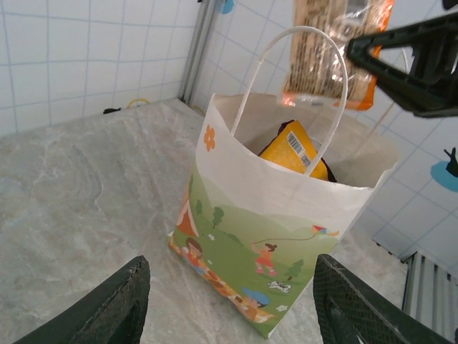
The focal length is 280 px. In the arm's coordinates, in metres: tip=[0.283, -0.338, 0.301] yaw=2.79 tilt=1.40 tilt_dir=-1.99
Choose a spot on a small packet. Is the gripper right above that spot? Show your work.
Small packet: at (291, 150)
Where the gripper would land: below the picture
Offset right in the picture ≈ 0.103 m
Offset up in the picture ≈ 0.225 m
Picture right, in the arm's axes = (cos(yaw), sin(yaw)) = (cos(2.79), sin(2.79)) = (-0.939, 0.344)
Picture up, in the arm's axes = (-sin(yaw), cos(yaw)) = (-0.344, -0.939)
Move = offset right × picture right + offset up × picture up = 0.103 × (-0.939, 0.344) + 0.225 × (-0.344, -0.939) = (-0.174, -0.176) m
New position = tip + move = (0.283, -0.338) + (-0.174, -0.176) = (0.109, -0.514) m
Distance to move = √((-0.174)² + (-0.176)²) = 0.247 m
Lined up (within 0.02 m)? 0.247 ≥ 0.02, so no
